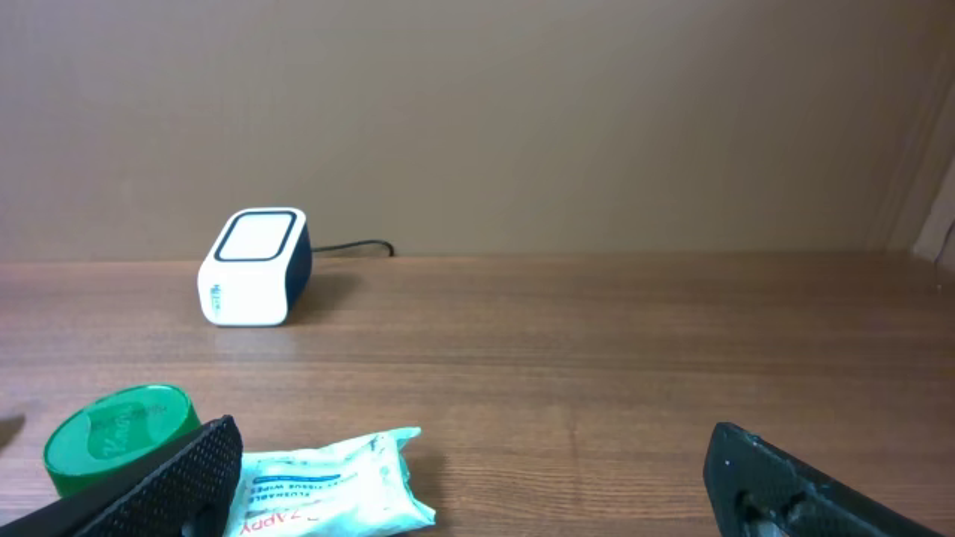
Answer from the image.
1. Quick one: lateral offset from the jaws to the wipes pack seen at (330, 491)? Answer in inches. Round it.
left by 3 in
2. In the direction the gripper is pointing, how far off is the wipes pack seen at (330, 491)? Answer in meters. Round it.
about 0.12 m
